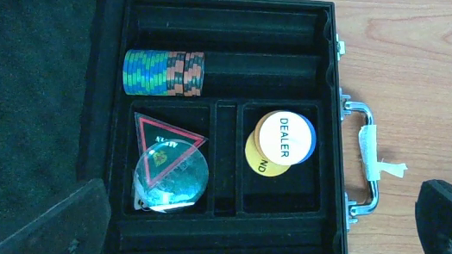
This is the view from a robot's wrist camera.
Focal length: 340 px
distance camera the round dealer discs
About 300 mm.
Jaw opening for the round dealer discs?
About 50 mm.
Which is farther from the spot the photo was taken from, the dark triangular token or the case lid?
The dark triangular token.
